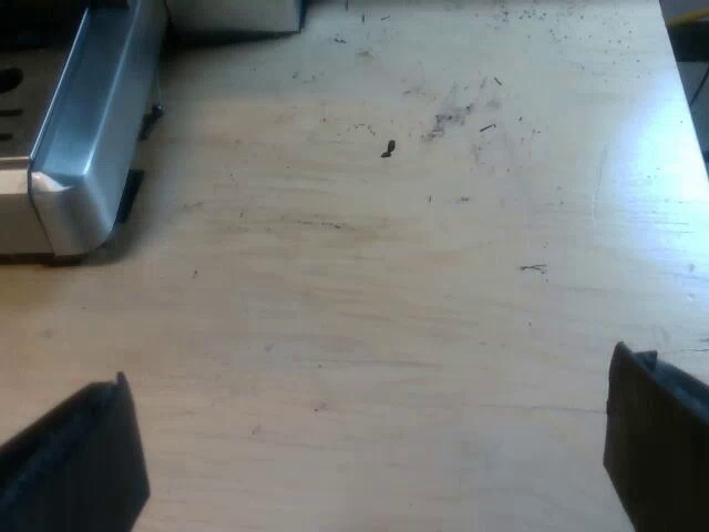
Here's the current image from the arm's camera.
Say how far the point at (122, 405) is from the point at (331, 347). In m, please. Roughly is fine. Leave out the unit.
0.22
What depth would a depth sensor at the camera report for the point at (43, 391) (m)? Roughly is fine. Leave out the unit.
0.31
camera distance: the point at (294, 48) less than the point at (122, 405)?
no
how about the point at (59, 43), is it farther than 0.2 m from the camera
yes
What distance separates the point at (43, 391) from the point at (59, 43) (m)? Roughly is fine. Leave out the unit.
0.18
